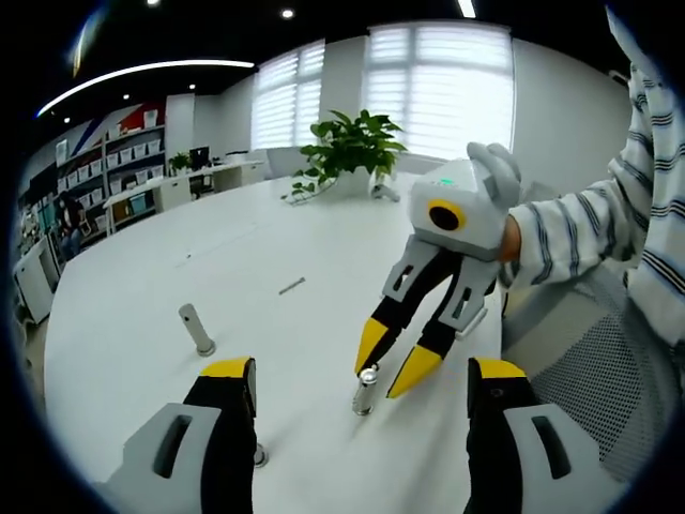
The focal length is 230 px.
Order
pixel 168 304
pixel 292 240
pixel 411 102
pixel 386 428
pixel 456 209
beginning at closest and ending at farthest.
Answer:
1. pixel 456 209
2. pixel 386 428
3. pixel 168 304
4. pixel 292 240
5. pixel 411 102

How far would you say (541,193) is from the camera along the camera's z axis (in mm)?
946

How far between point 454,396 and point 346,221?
51.7cm

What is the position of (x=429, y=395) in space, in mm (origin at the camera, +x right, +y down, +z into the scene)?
(73, 136, 194)

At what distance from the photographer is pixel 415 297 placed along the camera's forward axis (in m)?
0.186

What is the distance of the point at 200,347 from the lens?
201mm

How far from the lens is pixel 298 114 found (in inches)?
109.40

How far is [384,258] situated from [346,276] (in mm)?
100

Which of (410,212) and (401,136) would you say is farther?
(401,136)

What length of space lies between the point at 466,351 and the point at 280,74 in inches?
166.91

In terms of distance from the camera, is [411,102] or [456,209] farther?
[411,102]

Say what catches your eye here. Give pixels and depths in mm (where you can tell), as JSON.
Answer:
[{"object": "potted plant", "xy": [348, 145], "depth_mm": 718}, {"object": "blinded windows", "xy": [439, 86]}]

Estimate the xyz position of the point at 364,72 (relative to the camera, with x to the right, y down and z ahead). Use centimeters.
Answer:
(8.0, -230.9, 204.3)

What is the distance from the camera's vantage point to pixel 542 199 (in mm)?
913

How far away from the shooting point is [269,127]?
3140 mm

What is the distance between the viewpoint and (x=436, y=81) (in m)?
1.751

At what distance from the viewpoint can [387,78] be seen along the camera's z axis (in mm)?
1969

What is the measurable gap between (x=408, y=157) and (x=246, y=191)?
1.861 metres
